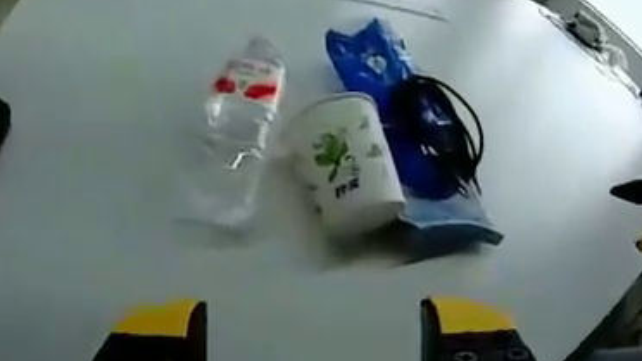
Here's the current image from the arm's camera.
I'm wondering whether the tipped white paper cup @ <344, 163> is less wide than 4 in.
yes
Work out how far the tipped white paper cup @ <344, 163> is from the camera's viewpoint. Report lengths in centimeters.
approx. 22.3 cm
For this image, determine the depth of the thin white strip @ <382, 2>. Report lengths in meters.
approx. 0.598 m
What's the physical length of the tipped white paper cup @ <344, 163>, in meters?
approx. 0.091 m
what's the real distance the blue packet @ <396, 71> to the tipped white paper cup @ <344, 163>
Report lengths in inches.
approx. 6.4 in
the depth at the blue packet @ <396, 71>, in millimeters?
approx. 349 mm
